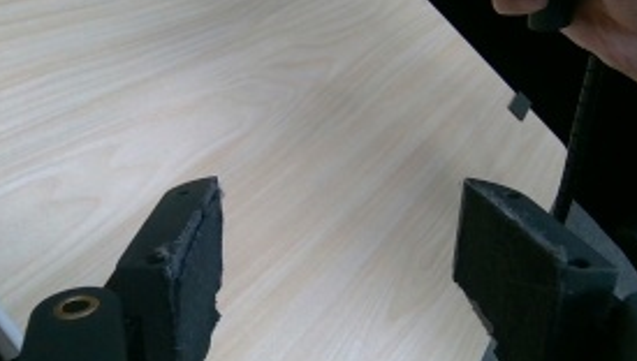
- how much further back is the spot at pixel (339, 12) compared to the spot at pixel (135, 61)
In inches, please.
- Along the depth axis, the spot at pixel (339, 12) lies beyond the spot at pixel (135, 61) by 5.9 inches.
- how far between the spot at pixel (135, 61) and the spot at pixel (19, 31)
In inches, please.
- The segment joining the spot at pixel (135, 61) and the spot at pixel (19, 31) has a length of 2.6 inches.
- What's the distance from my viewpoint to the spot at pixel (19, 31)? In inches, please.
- Along the camera's viewing axis, the spot at pixel (19, 31) is 11.3 inches out.
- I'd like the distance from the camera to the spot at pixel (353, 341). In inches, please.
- The spot at pixel (353, 341) appears at a camera distance of 11.9 inches.
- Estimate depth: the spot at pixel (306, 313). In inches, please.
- The scene depth at the spot at pixel (306, 313) is 11.6 inches.
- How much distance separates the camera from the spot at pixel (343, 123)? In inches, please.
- The camera is separated from the spot at pixel (343, 123) by 15.5 inches.
